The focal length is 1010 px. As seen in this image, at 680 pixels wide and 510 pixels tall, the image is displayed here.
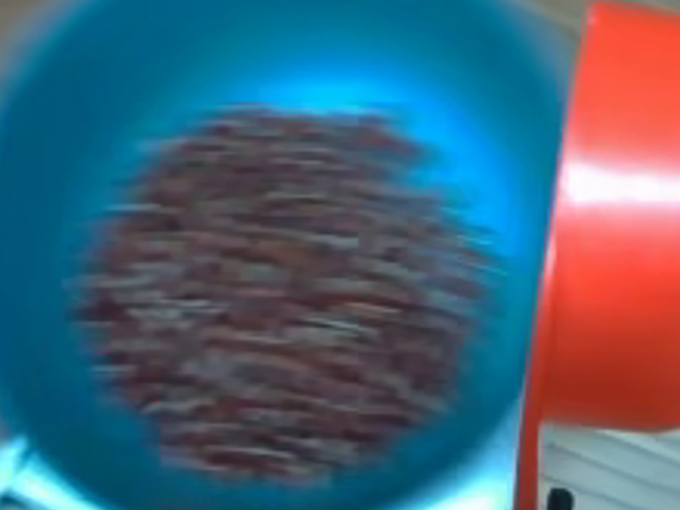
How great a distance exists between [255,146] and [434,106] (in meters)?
0.058

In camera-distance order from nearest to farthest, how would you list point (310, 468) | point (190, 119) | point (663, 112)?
point (663, 112) < point (310, 468) < point (190, 119)

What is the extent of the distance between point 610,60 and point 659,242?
25 mm

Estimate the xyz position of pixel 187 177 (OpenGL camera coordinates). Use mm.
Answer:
(-45, 24, -326)

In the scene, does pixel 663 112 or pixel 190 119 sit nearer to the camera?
pixel 663 112

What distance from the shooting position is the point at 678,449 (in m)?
0.329

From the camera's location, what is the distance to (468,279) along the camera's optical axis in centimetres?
30.9

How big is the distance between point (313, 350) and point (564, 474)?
100 millimetres

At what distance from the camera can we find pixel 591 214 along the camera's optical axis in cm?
12.0

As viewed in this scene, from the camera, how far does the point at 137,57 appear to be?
313 mm

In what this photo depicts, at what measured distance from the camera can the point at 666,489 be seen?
0.326m

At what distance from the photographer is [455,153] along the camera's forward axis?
0.323m

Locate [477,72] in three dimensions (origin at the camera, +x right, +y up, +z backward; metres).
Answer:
(0.042, 0.055, -0.301)

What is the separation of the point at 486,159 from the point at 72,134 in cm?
12.2

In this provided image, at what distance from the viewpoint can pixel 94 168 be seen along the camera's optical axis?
0.323 metres

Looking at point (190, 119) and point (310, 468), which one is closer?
point (310, 468)

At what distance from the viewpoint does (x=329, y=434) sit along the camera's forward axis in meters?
0.298

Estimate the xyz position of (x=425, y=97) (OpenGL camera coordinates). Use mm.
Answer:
(28, 51, -325)

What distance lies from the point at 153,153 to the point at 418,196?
0.276 feet

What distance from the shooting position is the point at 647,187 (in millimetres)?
119

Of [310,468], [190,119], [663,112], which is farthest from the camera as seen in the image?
[190,119]

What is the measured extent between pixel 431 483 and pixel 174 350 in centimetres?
8.7
